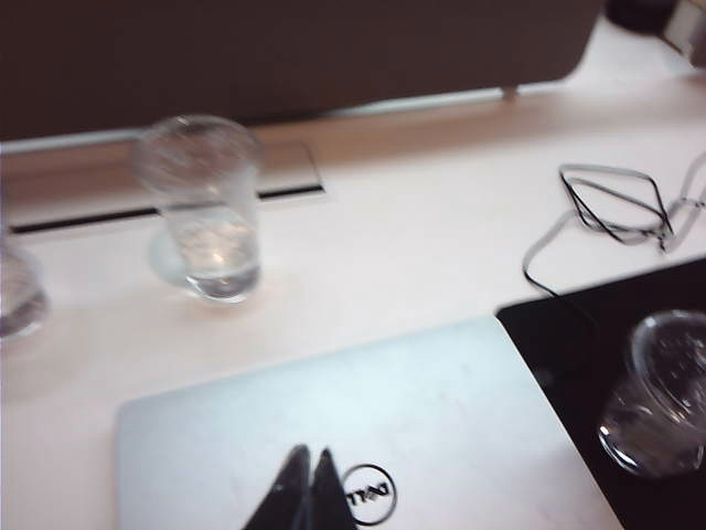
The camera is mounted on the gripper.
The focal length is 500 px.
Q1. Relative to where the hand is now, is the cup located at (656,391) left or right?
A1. right

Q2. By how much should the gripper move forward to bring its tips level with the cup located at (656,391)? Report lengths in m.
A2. 0.178 m

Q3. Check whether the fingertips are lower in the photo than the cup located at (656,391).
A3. yes

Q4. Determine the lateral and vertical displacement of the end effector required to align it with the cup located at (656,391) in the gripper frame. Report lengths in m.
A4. right by 0.194 m, down by 0.145 m

